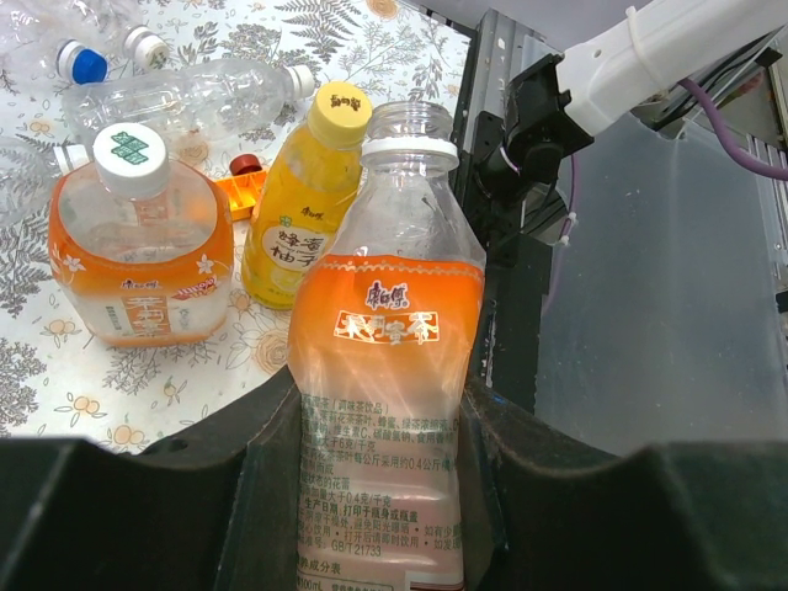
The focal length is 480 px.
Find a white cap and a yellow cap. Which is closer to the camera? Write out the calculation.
White cap: at (129, 153), depth ≈ 20.9 cm
Yellow cap: at (340, 111), depth ≈ 23.5 cm
Depths: 20.9 < 23.5
Closer: white cap
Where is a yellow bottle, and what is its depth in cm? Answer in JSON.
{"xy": [313, 179], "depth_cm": 26.5}
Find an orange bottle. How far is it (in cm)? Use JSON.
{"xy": [140, 227], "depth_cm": 23.6}
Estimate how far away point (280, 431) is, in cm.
8.7
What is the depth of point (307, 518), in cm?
10.4
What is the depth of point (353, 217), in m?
0.133
